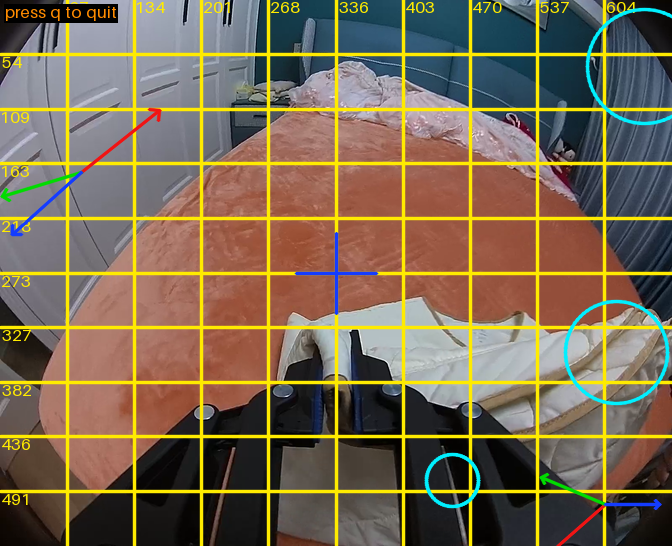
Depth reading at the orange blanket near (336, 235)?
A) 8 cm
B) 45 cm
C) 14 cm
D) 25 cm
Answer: B) 45 cm
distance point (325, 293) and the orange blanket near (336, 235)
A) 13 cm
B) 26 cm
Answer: A) 13 cm
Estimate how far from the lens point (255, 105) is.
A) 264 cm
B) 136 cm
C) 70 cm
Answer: B) 136 cm
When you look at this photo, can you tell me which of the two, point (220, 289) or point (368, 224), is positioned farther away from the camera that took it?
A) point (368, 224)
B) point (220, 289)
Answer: A) point (368, 224)
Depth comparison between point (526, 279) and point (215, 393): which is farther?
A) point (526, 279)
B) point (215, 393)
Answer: A) point (526, 279)
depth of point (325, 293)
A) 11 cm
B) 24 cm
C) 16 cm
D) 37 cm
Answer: D) 37 cm
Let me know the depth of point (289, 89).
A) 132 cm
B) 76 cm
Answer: A) 132 cm
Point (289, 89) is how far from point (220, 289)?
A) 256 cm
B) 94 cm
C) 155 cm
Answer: C) 155 cm
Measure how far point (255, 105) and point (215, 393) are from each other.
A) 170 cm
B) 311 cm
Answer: A) 170 cm
